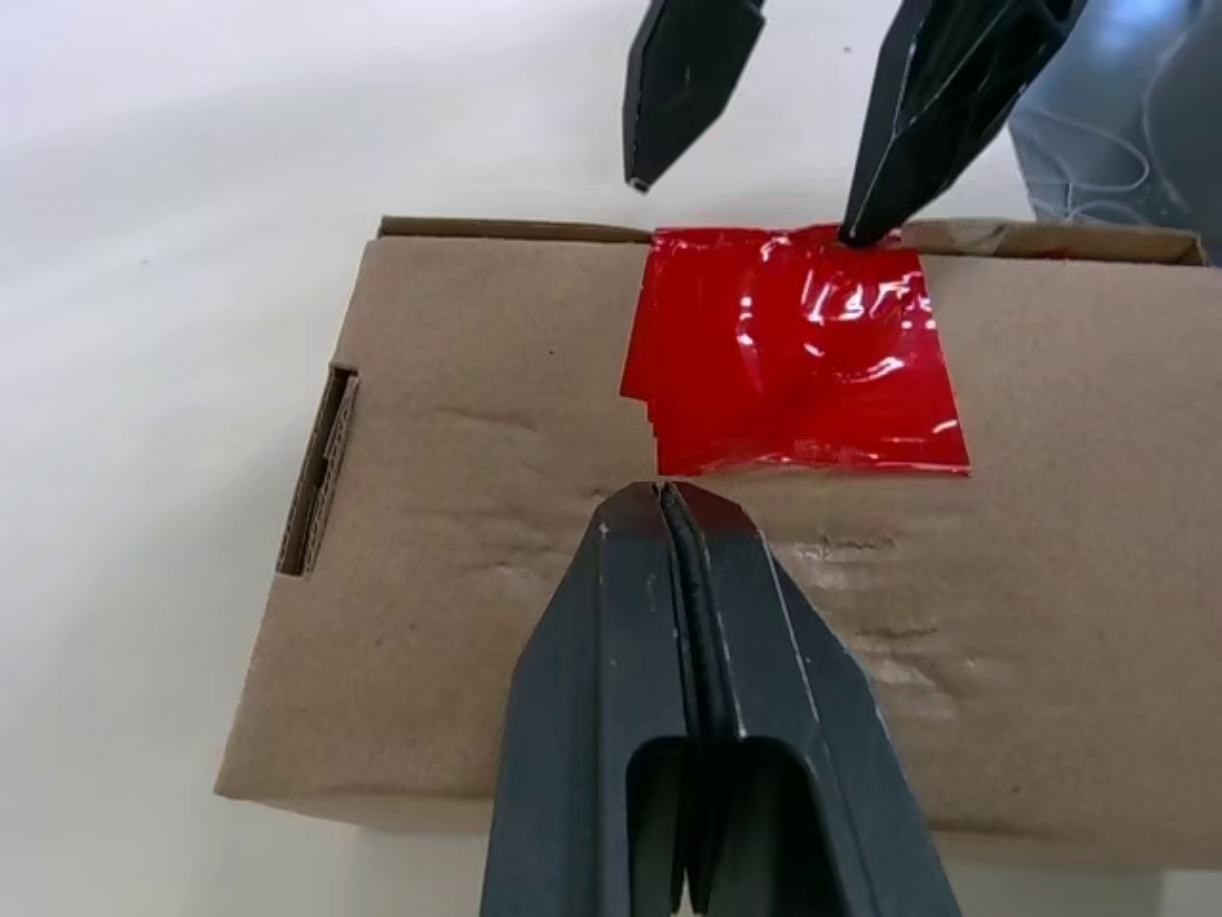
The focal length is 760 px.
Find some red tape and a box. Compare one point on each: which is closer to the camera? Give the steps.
Red tape: at (783, 348), depth ≈ 12.0 cm
Box: at (1024, 606), depth ≈ 9.7 cm
Depths: 9.7 < 12.0
Answer: box
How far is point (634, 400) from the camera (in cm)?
11.5
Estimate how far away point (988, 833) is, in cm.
8.3
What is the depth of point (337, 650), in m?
0.095
